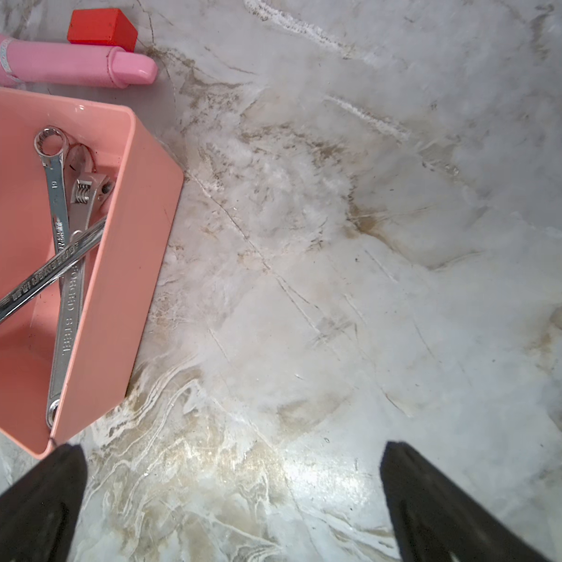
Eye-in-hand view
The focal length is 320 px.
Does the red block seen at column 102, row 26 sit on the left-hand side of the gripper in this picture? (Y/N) Y
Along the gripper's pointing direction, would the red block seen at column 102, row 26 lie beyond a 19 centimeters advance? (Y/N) Y
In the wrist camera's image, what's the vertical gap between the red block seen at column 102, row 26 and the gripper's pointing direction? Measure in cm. up 15.3 centimeters
